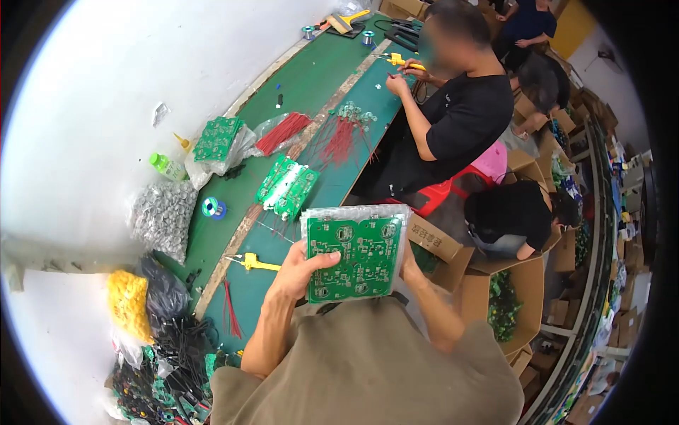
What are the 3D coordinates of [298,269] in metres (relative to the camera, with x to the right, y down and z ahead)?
(-0.040, 0.072, 0.290)

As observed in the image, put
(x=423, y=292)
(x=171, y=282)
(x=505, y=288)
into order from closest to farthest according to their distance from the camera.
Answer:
(x=423, y=292), (x=171, y=282), (x=505, y=288)

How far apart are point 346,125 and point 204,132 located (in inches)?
20.10

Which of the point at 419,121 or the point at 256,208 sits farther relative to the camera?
the point at 256,208

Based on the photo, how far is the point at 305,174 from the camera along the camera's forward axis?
2.102 ft

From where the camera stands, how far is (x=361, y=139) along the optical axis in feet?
2.31

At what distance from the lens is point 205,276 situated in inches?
25.32

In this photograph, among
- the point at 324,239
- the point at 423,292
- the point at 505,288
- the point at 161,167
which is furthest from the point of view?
the point at 505,288

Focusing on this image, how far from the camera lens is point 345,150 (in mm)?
696

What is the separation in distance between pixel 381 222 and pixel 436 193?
2.563 feet

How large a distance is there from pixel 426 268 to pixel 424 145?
1.04m

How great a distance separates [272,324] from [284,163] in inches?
18.62

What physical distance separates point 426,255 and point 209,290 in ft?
4.10

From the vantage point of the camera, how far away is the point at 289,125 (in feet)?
2.31

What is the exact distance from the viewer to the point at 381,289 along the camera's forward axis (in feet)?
1.18

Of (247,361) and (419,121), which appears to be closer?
(247,361)

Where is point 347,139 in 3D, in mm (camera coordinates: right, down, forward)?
(68, -259, 698)

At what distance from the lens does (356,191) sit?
0.89 metres

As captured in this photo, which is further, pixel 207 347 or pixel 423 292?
pixel 207 347

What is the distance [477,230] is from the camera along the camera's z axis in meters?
1.05

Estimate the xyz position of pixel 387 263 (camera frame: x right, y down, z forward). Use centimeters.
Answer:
(9.8, 7.6, 34.0)

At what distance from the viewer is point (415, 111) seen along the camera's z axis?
57.7 centimetres

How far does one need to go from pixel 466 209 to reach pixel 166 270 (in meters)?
1.53
